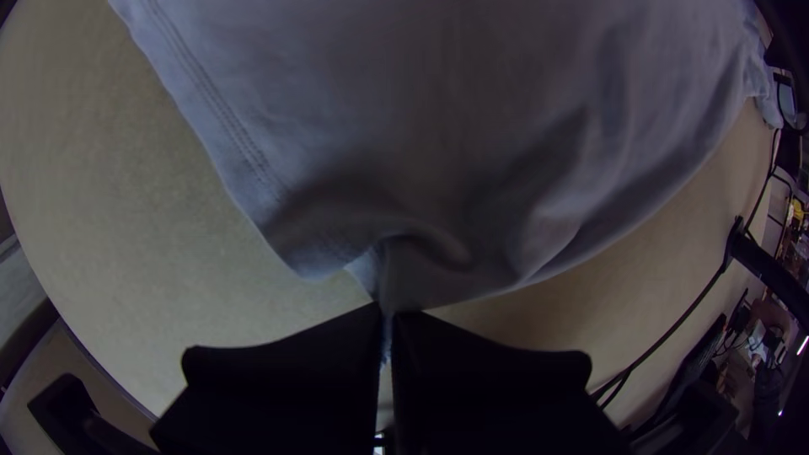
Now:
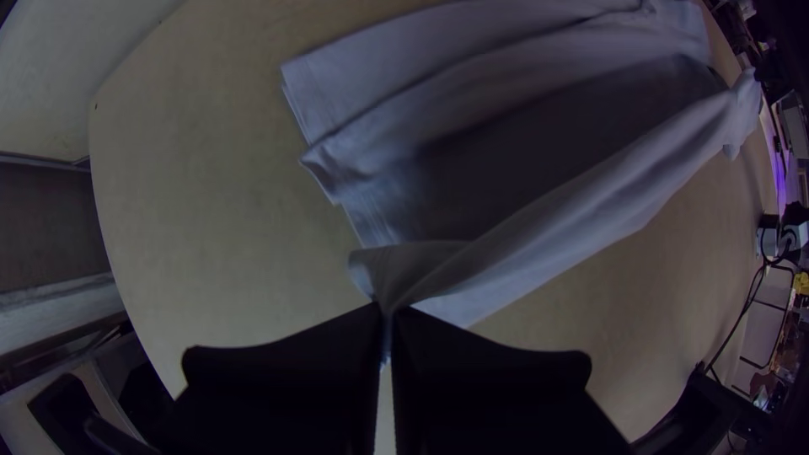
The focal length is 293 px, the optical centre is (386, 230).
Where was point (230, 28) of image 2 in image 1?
out of view
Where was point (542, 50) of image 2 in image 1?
out of view
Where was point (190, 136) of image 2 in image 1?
out of view
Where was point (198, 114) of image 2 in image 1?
out of view
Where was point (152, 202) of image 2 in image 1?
out of view
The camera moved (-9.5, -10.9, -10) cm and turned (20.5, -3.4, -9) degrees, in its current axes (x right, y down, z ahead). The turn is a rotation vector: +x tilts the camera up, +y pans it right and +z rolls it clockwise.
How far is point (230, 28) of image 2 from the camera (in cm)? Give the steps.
Same point in image 1: out of view, so can't triangulate
Depth by eye ≈ 20.4 cm
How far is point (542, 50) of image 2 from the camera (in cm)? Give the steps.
Same point in image 1: out of view, so can't triangulate
Depth by eye ≈ 18.0 cm
